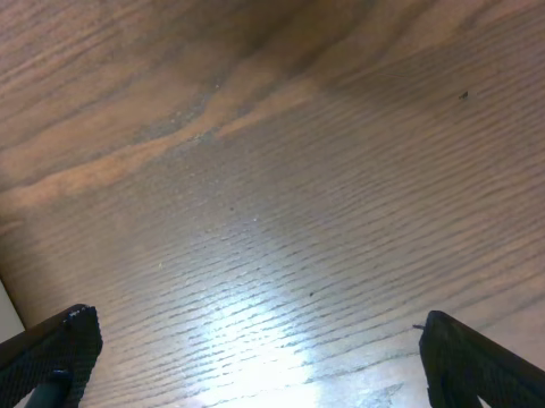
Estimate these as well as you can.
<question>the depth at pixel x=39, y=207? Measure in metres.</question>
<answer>0.225 m.</answer>
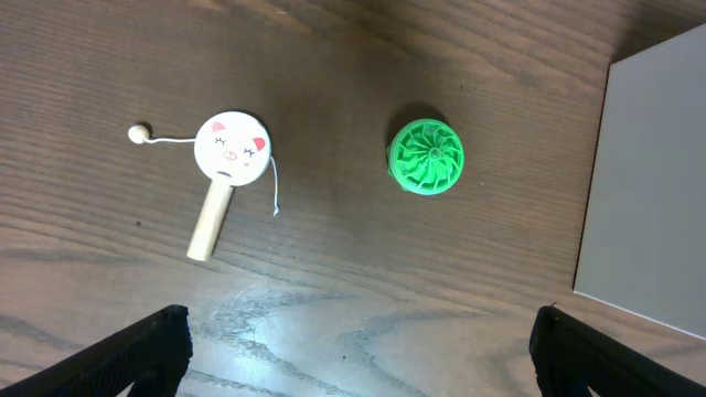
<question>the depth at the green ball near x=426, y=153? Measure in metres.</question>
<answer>0.239 m.</answer>
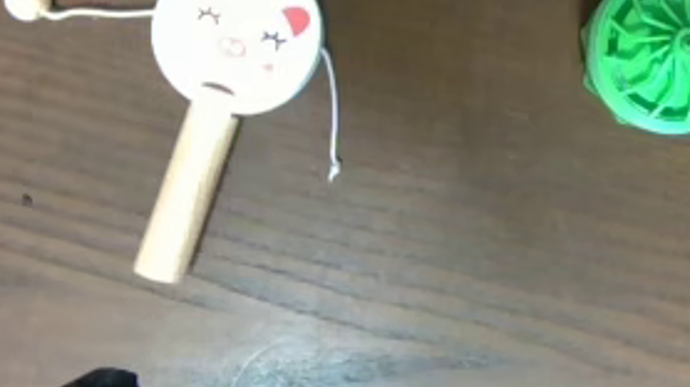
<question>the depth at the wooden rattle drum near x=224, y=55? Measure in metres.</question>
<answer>0.252 m.</answer>
